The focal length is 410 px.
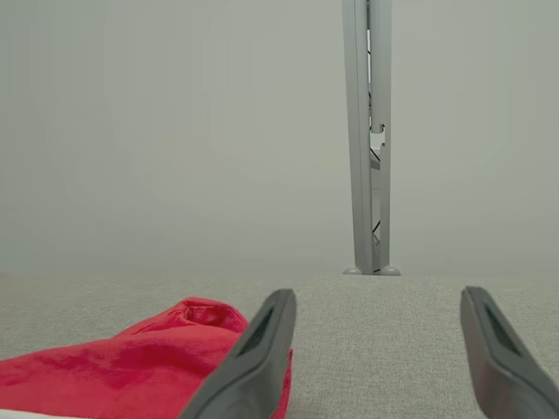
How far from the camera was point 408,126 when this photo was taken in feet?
2.228

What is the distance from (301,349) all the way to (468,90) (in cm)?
51.9

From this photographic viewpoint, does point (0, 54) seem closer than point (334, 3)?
No

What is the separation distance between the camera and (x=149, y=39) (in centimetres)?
75.9

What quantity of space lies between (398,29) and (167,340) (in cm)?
59.0

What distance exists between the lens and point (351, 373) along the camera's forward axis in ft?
0.956

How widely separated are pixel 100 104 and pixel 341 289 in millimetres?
591

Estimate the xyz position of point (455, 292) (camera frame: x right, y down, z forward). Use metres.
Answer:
(0.190, 0.089, 0.412)

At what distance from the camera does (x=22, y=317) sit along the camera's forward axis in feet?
1.482

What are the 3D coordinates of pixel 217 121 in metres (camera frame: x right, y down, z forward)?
(-0.101, -0.149, 0.765)

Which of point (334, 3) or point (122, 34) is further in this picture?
point (122, 34)

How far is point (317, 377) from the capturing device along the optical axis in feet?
0.956

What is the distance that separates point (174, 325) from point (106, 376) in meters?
0.051

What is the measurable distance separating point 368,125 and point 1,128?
0.679 meters

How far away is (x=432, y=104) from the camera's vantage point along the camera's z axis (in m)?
0.658

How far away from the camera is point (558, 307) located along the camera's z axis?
1.150 feet

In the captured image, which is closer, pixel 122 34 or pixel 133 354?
pixel 133 354

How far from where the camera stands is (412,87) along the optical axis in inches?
26.02

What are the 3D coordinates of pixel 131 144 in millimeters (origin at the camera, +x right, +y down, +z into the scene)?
(-256, -113, 822)

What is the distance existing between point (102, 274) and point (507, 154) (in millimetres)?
626

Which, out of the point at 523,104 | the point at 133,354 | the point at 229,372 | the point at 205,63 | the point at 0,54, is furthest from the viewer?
the point at 0,54

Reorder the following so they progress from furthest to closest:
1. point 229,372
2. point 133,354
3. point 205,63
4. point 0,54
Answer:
point 0,54 > point 205,63 > point 133,354 > point 229,372

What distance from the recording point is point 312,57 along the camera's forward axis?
69.0 cm
